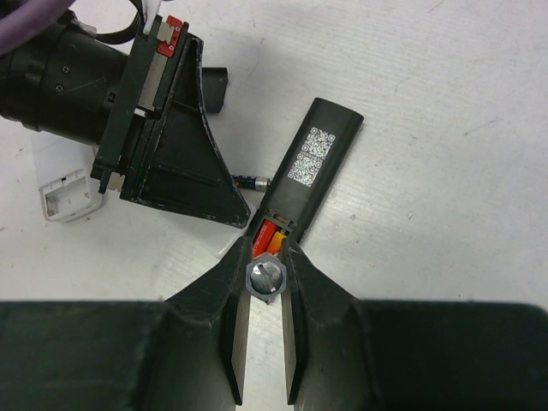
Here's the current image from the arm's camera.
The Euclidean distance from the thin screwdriver at (266, 277) to the spot at (320, 64) measures 20.5cm.
The nearer to the camera, of the spot at (320, 64) and the thin screwdriver at (266, 277), is the thin screwdriver at (266, 277).
The Euclidean distance from the spot at (36, 120) to the spot at (102, 47) measures 5.0cm.
